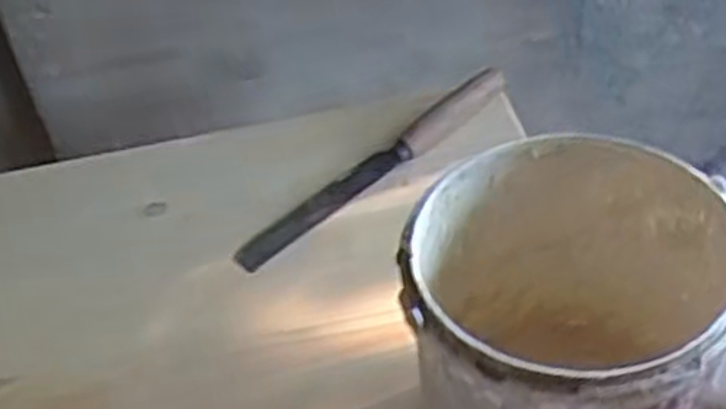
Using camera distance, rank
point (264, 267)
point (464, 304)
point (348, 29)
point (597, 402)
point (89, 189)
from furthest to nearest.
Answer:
1. point (348, 29)
2. point (89, 189)
3. point (264, 267)
4. point (464, 304)
5. point (597, 402)

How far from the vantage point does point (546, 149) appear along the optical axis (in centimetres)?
57.7

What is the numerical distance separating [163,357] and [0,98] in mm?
462

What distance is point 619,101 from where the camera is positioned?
1.36 metres

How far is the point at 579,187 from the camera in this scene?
592 millimetres

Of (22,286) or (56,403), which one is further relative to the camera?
(22,286)

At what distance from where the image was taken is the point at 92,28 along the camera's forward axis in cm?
104.2

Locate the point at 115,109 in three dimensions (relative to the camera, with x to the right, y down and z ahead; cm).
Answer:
(-27.1, -10.2, 111.6)

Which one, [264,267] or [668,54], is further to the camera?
[668,54]

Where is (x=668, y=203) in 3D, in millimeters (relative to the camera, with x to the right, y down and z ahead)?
(178, -1, 568)

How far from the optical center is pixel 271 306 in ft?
2.48

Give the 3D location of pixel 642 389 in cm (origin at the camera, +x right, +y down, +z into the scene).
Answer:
(13.1, 8.6, 44.9)

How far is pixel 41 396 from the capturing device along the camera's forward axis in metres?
0.71

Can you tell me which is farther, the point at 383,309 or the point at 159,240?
the point at 159,240

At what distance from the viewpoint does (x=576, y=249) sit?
2.063ft

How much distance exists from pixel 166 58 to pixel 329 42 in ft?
0.69

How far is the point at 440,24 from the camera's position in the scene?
1265 millimetres

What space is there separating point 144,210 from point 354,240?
0.19 m

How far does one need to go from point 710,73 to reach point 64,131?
2.816 feet

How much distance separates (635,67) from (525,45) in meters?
0.15

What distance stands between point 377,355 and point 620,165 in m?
0.24

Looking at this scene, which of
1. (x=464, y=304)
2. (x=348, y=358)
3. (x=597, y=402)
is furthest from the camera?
(x=348, y=358)

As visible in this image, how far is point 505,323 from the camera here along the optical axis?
66.1cm
